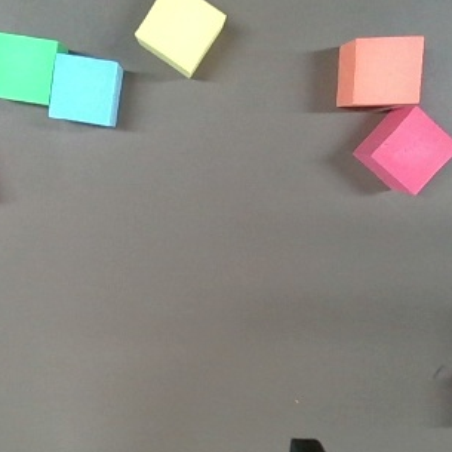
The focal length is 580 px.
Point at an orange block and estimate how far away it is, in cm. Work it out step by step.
Location: (380, 67)
Edges: (339, 73), (422, 70)
Apparent size = √((422 - 339)² + (73 - 70)²) = 83 px
Physical size ≈ 7.4 cm
Depth = focal length · physical size / apparent size = 580 · 7.4 / 83 = 51.7 cm
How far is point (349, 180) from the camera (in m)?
0.61
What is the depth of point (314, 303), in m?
0.64
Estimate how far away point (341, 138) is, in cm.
60.0
